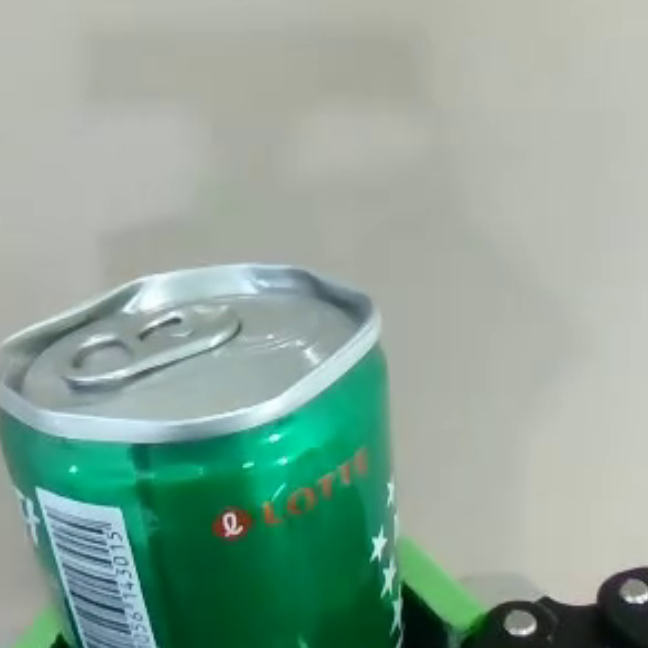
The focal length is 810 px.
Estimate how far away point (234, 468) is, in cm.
9.0
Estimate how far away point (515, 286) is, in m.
0.199
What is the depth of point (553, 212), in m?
0.195
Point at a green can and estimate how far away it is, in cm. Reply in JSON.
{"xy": [194, 419], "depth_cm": 8.9}
